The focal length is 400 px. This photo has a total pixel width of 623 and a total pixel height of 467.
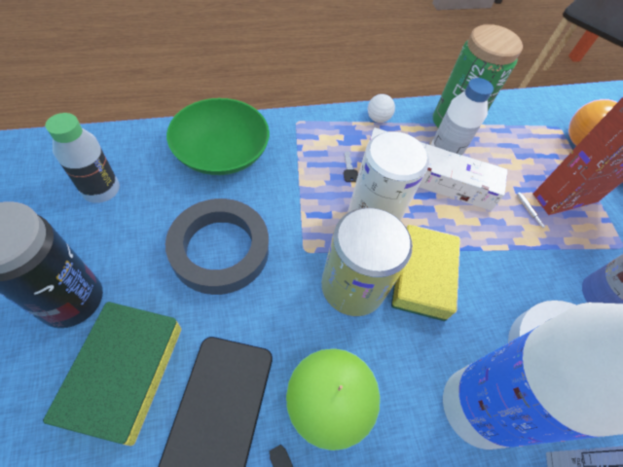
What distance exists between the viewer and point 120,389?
1.152 ft

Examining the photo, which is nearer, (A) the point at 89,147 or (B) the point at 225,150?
(A) the point at 89,147

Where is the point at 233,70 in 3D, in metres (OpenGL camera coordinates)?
(-0.395, 0.822, -1.998)

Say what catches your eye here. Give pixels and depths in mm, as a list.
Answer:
- key [349, 170]: 542 mm
- can [364, 260]: 350 mm
- ball [381, 108]: 569 mm

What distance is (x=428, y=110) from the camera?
2.054 feet

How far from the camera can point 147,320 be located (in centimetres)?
38.5

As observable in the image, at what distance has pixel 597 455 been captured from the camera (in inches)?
12.61

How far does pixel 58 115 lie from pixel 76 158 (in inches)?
1.78

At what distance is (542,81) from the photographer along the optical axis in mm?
2175

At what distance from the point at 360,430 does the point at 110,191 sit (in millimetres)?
389

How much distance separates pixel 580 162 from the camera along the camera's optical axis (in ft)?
1.547

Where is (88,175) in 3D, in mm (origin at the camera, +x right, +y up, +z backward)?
(-250, 65, -444)

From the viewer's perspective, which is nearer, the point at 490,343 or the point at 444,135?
the point at 490,343

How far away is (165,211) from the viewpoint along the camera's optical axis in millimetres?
487

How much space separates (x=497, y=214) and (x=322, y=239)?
0.241m

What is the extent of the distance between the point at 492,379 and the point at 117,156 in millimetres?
502

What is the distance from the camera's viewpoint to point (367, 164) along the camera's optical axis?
1.322 ft

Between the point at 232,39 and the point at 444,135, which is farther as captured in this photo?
the point at 232,39
